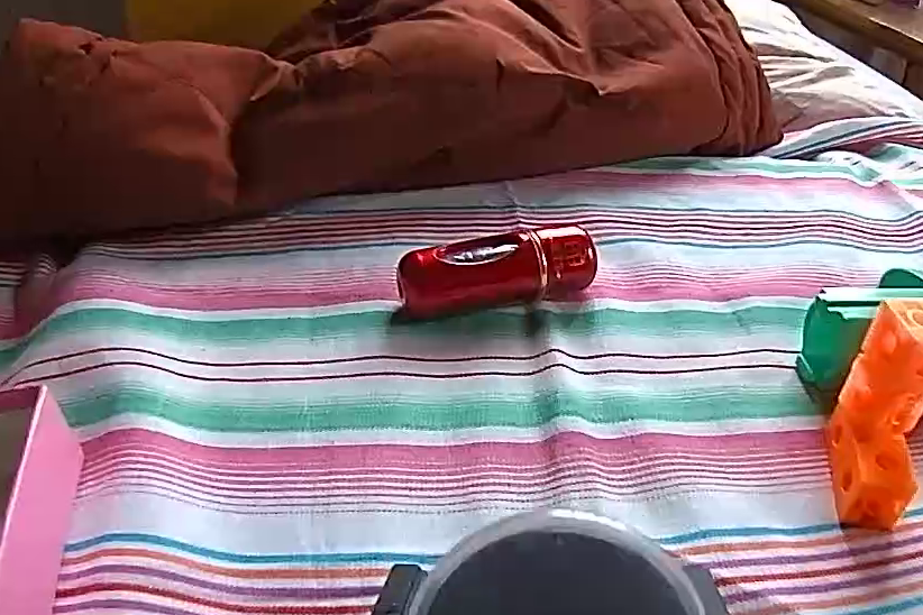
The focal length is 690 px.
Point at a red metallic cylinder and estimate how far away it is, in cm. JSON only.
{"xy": [497, 268], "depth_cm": 23.7}
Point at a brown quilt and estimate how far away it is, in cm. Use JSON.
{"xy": [441, 55], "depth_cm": 28.4}
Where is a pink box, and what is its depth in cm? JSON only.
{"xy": [20, 517], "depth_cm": 12.9}
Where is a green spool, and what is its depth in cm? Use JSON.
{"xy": [828, 337], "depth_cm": 22.1}
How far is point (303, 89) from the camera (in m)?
0.273
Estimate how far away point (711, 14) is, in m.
0.377
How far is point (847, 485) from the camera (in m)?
0.195
